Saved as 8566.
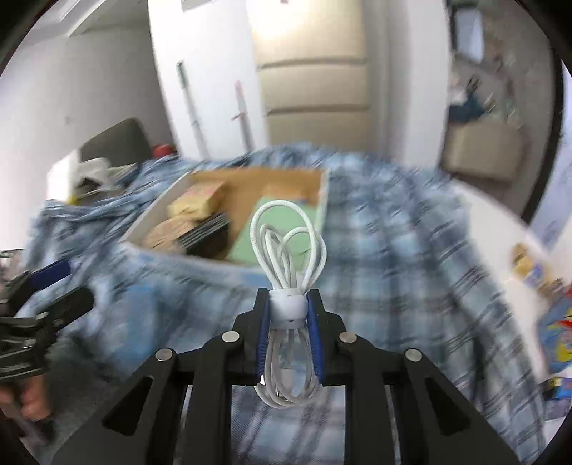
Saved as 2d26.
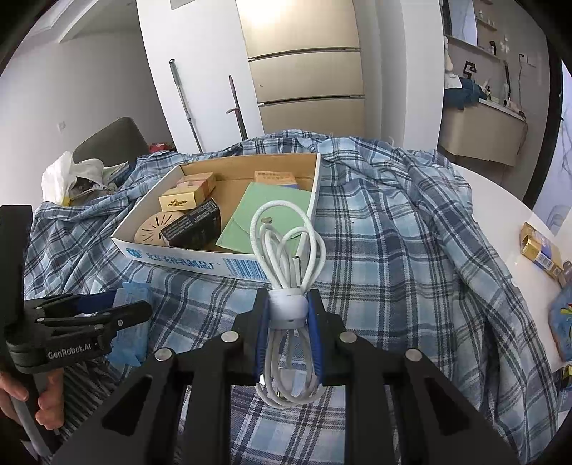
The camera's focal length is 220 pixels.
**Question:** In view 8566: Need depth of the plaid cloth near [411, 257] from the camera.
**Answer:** approx. 22.0 centimeters

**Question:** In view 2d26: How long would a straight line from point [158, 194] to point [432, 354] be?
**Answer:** approx. 38.9 centimeters

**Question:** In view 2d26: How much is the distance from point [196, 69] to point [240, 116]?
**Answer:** approx. 63.7 centimeters

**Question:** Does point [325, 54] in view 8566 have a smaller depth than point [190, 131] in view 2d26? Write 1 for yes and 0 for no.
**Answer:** 1

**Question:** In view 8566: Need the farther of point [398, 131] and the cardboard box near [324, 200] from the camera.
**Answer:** point [398, 131]

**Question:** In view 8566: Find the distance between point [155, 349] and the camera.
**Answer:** approx. 16.3 centimeters

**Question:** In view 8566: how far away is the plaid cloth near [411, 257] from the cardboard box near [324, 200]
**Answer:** approx. 12.3 centimeters

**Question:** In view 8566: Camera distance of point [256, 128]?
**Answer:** approx. 151.3 centimeters

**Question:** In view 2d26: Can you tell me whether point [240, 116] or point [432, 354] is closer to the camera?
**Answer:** point [432, 354]

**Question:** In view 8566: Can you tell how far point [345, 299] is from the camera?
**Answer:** approx. 19.9 centimeters

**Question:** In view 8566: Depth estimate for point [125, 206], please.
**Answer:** approx. 33.2 centimeters

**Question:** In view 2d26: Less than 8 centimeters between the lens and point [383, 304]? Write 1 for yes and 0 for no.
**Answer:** 0

